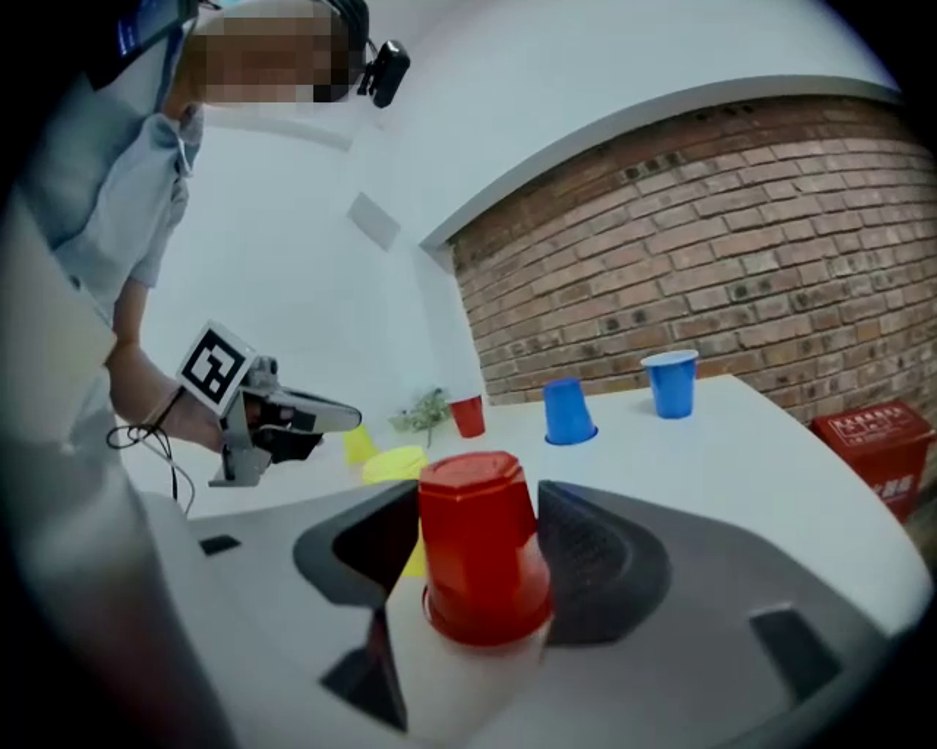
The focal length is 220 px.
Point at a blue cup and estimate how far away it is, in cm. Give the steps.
Location: (571, 424)
Edge pixels: (546, 413), (587, 411)
Apparent size = √((587 − 546)² + (413 − 411)²) = 41 px
Physical size ≈ 5.1 cm
Distance from the camera = focal length × physical size ÷ apparent size = 220 × 5.1 ÷ 41 = 27.4 cm
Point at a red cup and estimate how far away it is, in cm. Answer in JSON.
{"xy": [486, 568], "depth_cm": 7.2}
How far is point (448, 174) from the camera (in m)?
0.628
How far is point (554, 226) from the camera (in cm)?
60.8
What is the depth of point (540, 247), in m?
0.651
